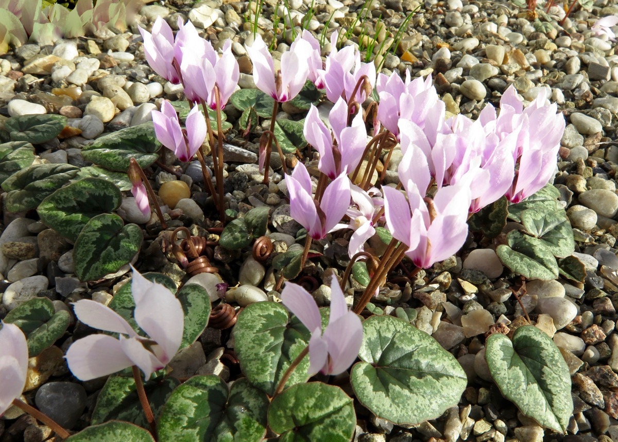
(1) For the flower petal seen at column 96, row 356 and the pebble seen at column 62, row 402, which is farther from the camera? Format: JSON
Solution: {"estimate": "pebble"}
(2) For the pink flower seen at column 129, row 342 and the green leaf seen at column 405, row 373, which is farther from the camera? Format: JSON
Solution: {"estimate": "green leaf"}
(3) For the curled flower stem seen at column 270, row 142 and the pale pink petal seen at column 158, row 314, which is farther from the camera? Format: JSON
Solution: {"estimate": "curled flower stem"}
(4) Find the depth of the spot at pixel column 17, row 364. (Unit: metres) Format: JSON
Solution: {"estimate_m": 0.195}
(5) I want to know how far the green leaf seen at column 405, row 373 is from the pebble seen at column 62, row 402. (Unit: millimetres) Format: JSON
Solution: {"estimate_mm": 132}
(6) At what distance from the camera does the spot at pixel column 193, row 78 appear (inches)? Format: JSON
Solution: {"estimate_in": 11.7}
